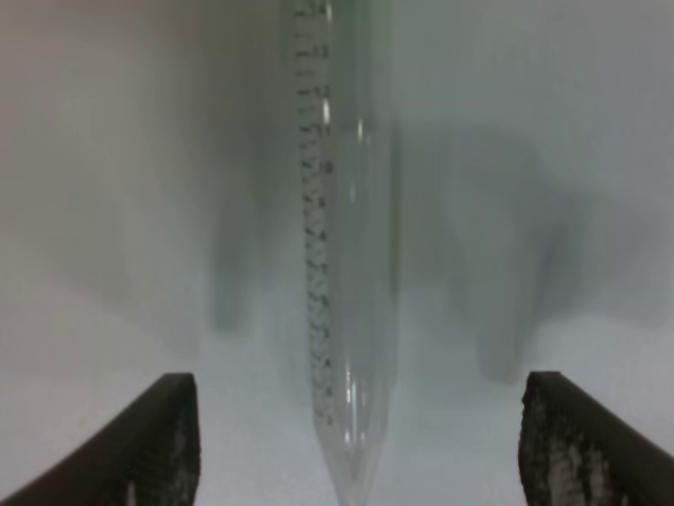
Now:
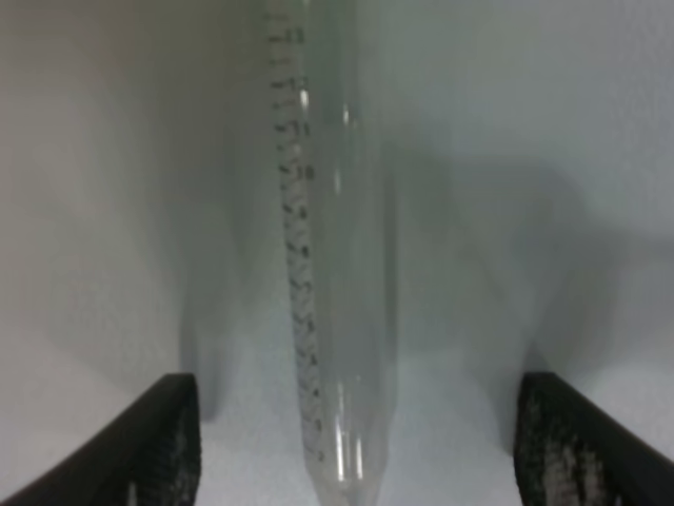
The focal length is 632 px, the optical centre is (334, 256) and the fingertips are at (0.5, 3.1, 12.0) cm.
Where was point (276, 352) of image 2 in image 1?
[289, 314]
